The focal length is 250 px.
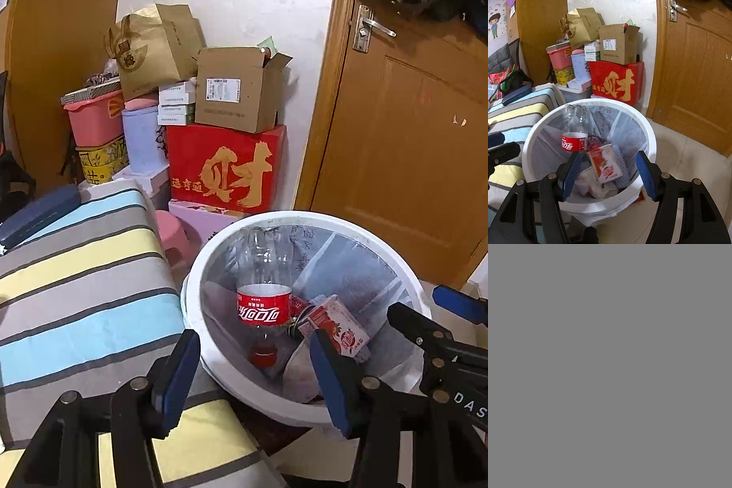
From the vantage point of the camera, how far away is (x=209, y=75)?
0.644 m

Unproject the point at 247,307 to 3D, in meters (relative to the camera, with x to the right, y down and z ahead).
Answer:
(0.003, 0.064, 0.249)

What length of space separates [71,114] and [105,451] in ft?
3.483

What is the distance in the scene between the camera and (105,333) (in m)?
0.172

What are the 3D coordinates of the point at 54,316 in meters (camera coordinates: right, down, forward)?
(-0.176, 0.061, 0.176)

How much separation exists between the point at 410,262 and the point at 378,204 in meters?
0.325

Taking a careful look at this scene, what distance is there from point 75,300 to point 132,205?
15.6 cm

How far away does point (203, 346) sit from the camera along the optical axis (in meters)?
0.166

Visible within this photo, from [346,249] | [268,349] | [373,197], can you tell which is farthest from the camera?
[373,197]

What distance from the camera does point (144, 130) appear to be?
31.61 inches

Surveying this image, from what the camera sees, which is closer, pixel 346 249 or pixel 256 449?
pixel 256 449

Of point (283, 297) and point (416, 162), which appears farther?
point (416, 162)

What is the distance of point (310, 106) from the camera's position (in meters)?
0.752

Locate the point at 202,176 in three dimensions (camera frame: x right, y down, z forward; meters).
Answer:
(-0.152, -0.245, 0.879)

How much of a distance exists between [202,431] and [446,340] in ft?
0.513

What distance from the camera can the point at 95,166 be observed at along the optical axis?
0.865 meters

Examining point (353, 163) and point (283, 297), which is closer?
point (283, 297)

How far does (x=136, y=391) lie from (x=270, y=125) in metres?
0.803

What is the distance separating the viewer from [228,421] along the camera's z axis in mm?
132

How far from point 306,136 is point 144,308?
32.58 inches

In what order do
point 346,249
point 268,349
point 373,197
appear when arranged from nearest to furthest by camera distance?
1. point 268,349
2. point 346,249
3. point 373,197

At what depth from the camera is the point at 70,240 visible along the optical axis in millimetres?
254

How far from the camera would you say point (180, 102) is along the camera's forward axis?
2.310ft
